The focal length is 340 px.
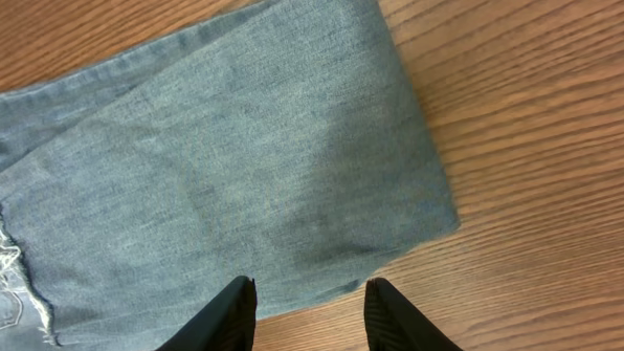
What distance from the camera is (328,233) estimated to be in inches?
10.22

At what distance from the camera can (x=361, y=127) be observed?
23.1 cm

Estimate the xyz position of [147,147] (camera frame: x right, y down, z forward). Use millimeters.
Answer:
(-127, -22, 259)

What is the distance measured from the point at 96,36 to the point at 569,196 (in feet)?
1.127

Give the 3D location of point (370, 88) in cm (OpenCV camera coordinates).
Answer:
(3.8, -5.7, 22.2)

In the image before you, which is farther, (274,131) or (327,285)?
(327,285)

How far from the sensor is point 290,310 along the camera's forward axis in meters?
0.288

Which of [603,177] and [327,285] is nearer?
[603,177]

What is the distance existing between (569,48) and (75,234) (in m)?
0.393

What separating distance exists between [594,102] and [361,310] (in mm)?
215

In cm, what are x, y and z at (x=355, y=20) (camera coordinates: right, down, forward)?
(2.7, -9.7, 21.0)

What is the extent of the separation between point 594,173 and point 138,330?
0.391 metres

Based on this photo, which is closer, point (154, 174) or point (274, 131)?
point (274, 131)

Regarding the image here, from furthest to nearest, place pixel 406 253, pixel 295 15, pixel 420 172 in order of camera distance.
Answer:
1. pixel 406 253
2. pixel 420 172
3. pixel 295 15

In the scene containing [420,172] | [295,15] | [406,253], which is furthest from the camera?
[406,253]

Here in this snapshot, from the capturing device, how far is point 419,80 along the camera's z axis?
216mm

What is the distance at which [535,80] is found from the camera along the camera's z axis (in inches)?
8.12

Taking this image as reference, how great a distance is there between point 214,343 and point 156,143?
0.740ft

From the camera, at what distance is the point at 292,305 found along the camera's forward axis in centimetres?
28.6

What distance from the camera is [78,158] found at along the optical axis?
0.271 metres

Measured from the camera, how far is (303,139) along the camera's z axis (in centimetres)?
23.9

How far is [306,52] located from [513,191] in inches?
6.58

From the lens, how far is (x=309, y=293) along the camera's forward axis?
280mm
